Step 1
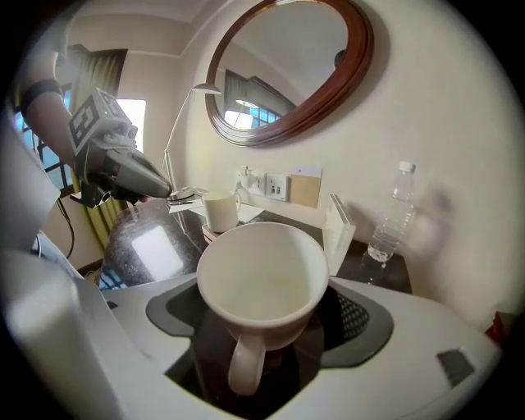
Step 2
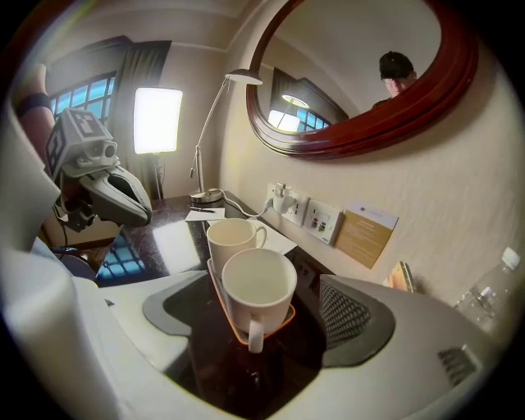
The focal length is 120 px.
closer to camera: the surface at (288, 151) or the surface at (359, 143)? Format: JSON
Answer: {"value": "surface at (359, 143)"}
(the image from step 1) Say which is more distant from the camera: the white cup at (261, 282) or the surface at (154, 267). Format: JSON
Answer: {"value": "surface at (154, 267)"}
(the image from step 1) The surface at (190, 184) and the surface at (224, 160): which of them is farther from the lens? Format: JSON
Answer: {"value": "surface at (190, 184)"}
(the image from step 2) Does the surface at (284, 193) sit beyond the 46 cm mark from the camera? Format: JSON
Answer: {"value": false}
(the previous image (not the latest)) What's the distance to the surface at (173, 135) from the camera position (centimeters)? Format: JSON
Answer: {"value_cm": 83.4}
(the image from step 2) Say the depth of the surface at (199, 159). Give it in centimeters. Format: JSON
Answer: {"value_cm": 59.9}
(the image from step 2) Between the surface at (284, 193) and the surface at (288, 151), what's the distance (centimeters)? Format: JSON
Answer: {"value_cm": 12.0}
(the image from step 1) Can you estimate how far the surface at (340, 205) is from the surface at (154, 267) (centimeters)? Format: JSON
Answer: {"value_cm": 41.5}
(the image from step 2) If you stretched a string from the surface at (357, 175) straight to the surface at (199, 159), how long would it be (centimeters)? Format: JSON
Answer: {"value_cm": 69.7}
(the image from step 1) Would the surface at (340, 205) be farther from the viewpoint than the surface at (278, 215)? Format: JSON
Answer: {"value": false}
